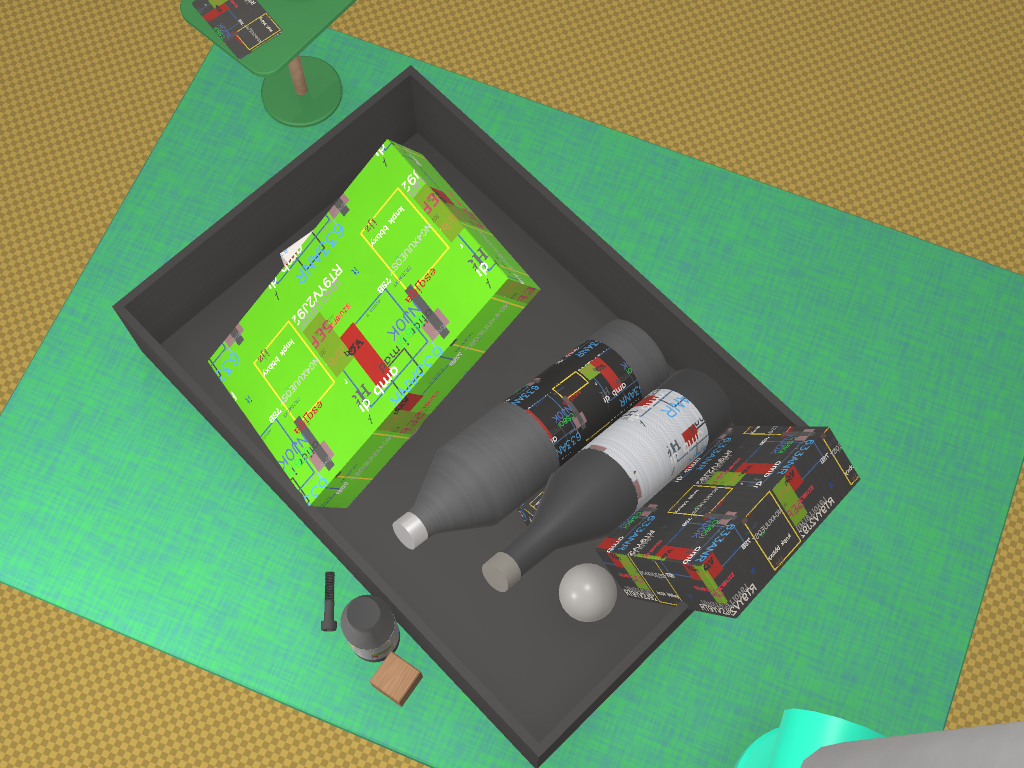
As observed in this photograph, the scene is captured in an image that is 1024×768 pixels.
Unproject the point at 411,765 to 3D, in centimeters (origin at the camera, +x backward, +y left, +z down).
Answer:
(-195.9, 14.2, 53.8)

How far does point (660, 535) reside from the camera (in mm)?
1281

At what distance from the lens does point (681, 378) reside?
1334 mm

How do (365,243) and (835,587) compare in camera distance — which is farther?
(835,587)

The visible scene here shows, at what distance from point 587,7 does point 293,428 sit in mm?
1338

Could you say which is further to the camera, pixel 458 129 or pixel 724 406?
pixel 458 129

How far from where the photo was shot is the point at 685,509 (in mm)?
1296

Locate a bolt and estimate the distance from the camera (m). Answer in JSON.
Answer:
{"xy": [329, 604], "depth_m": 1.372}

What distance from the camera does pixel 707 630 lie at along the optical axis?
1376 millimetres

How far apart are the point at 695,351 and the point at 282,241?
0.470 m

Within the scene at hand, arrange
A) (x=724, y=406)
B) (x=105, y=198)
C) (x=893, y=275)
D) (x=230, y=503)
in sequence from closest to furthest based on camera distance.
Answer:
1. (x=724, y=406)
2. (x=230, y=503)
3. (x=893, y=275)
4. (x=105, y=198)

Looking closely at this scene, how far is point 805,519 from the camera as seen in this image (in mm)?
1255

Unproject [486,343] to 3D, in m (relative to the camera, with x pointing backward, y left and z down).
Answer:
(-1.273, 0.023, -0.037)

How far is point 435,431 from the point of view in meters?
1.446

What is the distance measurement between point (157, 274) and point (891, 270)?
0.778 m

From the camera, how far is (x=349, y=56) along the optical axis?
5.283 ft

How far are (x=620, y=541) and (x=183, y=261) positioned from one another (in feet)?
1.692

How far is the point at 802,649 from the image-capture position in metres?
1.370
